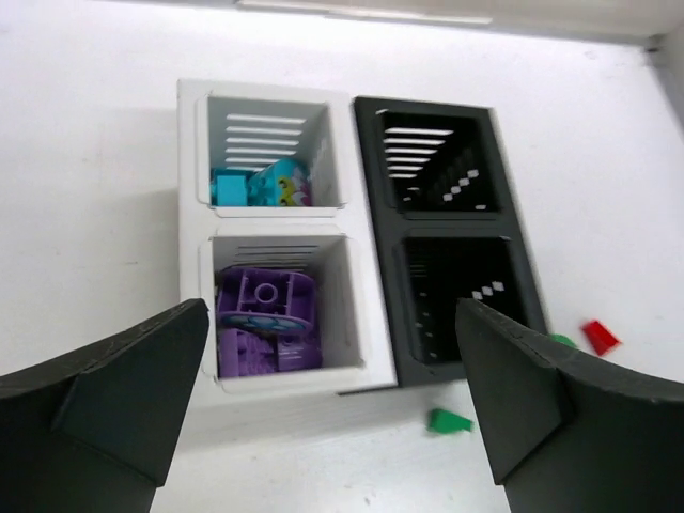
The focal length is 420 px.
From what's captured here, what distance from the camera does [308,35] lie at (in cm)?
45.6

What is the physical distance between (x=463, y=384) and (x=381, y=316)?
0.589 ft

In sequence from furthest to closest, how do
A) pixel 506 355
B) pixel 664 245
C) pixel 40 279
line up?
pixel 664 245 > pixel 40 279 > pixel 506 355

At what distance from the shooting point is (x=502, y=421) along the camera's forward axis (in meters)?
0.107

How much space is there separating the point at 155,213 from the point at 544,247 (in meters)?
0.384

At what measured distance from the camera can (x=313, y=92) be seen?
26.9 cm

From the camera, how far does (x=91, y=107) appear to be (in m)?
0.364

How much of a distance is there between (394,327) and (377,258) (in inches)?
1.67

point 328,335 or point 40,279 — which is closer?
point 328,335

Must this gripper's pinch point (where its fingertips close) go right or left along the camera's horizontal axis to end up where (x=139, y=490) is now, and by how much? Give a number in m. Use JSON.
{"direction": "left", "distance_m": 0.045}

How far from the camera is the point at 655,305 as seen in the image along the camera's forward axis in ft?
1.506

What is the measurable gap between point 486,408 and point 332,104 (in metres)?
0.215

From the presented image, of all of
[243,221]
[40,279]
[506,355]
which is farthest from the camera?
[40,279]

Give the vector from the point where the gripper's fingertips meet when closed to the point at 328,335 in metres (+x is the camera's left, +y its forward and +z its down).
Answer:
(0.005, 0.131, 0.032)

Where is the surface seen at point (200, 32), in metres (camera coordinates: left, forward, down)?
(0.147, 0.420, -0.233)

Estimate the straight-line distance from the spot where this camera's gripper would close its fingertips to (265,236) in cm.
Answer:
9.3

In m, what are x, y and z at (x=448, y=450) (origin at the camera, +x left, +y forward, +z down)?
(-0.086, 0.348, 0.157)

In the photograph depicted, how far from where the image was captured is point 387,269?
0.242 meters

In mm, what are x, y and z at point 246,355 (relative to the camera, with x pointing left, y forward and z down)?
(62, 261, 58)

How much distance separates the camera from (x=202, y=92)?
0.811 ft

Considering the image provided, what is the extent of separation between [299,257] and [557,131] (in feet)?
1.331

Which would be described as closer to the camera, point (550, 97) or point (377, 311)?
point (377, 311)

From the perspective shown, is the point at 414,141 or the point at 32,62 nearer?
the point at 414,141

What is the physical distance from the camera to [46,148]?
1.122ft

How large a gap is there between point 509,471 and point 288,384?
0.409ft

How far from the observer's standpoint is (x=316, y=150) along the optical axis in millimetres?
299

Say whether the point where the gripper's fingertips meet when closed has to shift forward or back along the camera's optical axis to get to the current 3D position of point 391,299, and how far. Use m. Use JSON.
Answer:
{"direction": "forward", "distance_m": 0.088}
